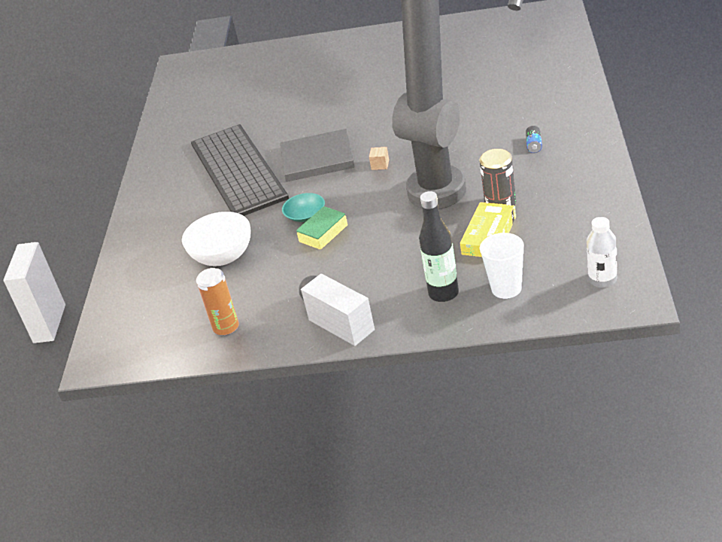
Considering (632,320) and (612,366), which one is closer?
(632,320)

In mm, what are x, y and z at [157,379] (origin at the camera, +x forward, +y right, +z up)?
(2160, -386, -206)

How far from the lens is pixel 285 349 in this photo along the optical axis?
2.165m

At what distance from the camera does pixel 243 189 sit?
2.576m

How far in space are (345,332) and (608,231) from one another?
520 mm

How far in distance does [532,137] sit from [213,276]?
2.657ft

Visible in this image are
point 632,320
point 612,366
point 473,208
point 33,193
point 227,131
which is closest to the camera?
point 632,320

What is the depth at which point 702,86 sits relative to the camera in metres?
4.183

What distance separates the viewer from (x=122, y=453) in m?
3.235

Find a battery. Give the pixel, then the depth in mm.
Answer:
(533, 139), 2510 mm

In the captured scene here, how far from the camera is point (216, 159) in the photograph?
2.690 metres

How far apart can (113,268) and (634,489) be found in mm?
1391

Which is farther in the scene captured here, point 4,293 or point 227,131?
point 4,293

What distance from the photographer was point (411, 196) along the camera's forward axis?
2.440 m

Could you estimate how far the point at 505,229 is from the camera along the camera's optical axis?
230.2 centimetres

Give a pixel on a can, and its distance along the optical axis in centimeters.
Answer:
(217, 301), 216.6 centimeters

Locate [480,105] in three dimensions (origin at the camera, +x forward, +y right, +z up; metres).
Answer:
(2.713, 0.286, 0.393)

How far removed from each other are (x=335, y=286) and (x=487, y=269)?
0.288 metres

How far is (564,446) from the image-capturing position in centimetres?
299.1
